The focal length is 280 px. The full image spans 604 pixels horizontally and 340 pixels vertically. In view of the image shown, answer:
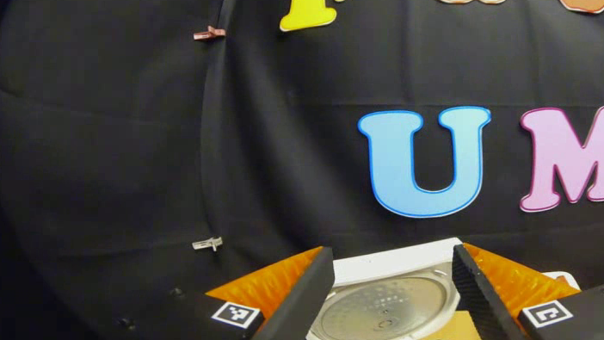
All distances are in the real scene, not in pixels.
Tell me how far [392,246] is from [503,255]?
0.979ft

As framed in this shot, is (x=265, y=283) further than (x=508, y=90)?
No

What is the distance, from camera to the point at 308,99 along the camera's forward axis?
722mm

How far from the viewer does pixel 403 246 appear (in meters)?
0.664

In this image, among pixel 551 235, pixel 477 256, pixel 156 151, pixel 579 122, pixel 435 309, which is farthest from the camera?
pixel 156 151

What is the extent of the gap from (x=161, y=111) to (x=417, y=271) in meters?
0.760

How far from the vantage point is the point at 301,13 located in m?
0.707

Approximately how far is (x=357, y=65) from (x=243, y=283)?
0.672m

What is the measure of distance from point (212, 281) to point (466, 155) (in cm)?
88.5

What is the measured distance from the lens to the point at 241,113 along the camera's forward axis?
2.675 feet

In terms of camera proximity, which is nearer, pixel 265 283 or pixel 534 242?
pixel 265 283

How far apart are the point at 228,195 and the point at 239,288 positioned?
775 millimetres

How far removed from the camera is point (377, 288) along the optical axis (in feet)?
0.948

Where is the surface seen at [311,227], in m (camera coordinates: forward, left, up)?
(0.761, -0.020, -0.183)

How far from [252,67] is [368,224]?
61.0cm

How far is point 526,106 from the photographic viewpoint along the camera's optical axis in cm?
48.6

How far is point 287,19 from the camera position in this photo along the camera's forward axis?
28.61 inches

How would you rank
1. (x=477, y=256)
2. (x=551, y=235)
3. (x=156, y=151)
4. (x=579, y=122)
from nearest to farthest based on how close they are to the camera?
(x=477, y=256), (x=579, y=122), (x=551, y=235), (x=156, y=151)

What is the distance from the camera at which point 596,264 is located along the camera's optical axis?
15.27 inches

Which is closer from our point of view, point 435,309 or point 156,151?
point 435,309

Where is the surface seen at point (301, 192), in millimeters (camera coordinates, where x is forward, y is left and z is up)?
(759, 3, -70)

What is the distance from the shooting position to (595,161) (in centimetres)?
39.5

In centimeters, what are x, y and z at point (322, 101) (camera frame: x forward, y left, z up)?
(70.6, -4.9, 20.5)
